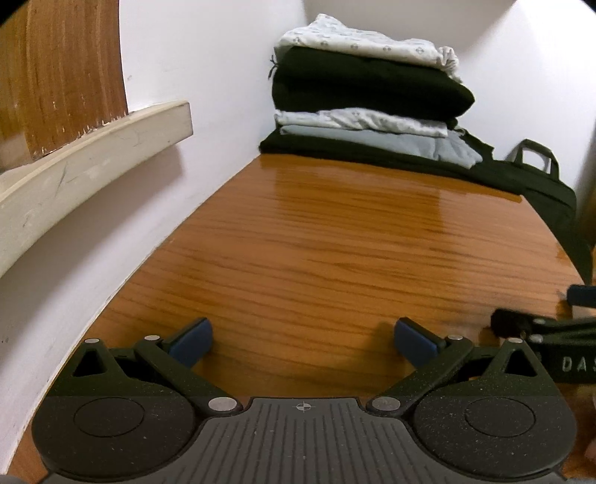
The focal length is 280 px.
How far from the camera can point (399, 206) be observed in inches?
10.37

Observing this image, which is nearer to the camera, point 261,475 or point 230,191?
point 261,475

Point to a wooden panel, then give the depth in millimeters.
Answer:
(93, 149), 113 millimeters

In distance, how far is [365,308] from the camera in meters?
0.161

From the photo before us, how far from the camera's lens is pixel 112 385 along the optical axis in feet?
0.182

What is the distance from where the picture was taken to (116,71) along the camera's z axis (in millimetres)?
125

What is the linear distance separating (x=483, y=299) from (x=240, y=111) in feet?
1.109

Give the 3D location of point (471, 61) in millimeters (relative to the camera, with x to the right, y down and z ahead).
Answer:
(426, -484, 484)

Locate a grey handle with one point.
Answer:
(554, 167)

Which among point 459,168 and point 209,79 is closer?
point 209,79

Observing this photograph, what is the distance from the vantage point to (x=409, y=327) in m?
0.116

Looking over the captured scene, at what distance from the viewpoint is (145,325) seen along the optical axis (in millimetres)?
149

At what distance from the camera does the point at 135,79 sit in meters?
0.153

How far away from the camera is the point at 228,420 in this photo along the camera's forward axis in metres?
0.053

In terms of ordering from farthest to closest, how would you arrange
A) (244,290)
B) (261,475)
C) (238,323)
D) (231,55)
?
(231,55) → (244,290) → (238,323) → (261,475)

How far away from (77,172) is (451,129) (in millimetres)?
522

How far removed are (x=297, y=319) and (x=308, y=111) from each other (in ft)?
1.229

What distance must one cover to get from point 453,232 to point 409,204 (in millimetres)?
59

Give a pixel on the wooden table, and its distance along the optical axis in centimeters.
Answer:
(317, 242), 21.5 centimeters

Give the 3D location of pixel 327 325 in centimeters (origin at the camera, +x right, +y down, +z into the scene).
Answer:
(1.3, 4.1, 15.2)
